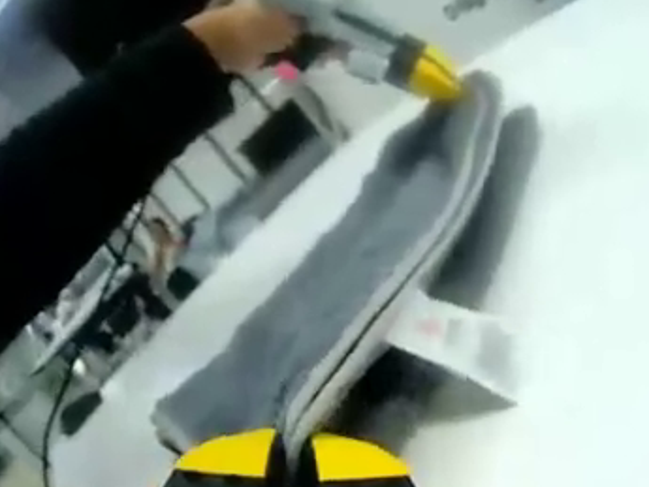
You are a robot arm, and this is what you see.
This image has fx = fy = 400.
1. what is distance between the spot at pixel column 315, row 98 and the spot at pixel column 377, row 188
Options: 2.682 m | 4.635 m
2.682 m
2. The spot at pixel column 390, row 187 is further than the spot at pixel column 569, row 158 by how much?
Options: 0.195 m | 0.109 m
0.109 m
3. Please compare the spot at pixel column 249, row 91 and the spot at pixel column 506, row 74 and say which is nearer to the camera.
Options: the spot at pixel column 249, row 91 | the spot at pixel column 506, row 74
the spot at pixel column 506, row 74
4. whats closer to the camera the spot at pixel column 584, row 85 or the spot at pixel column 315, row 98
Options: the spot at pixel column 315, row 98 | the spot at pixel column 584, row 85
the spot at pixel column 584, row 85
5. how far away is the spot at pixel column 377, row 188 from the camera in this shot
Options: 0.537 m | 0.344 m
0.344 m
